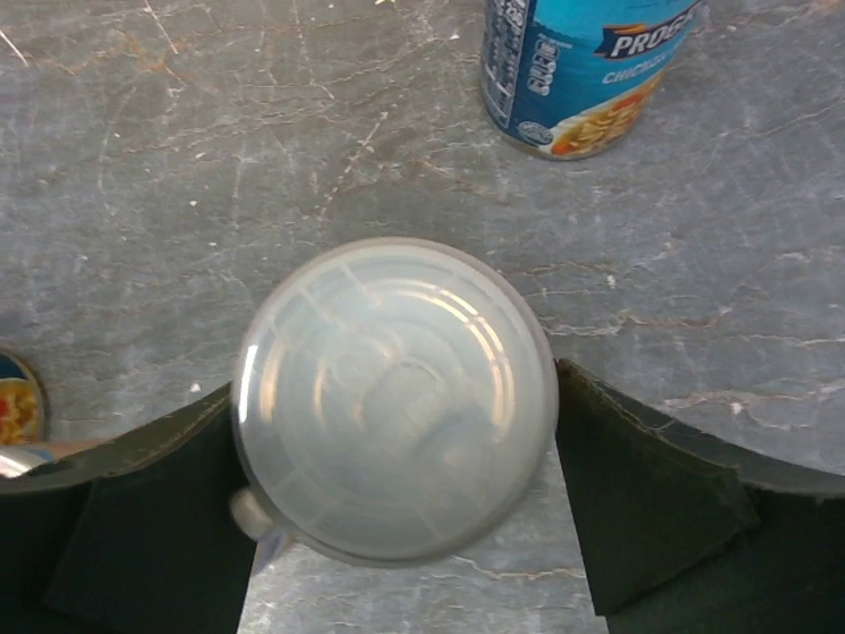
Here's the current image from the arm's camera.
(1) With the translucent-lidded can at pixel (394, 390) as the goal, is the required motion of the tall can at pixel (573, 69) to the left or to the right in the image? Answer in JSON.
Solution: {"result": "left"}
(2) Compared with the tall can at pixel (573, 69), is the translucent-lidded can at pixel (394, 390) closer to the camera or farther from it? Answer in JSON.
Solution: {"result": "closer"}
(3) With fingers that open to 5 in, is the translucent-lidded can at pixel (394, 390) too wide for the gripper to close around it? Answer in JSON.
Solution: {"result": false}
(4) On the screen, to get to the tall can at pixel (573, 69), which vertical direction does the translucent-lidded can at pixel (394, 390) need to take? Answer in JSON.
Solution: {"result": "up"}
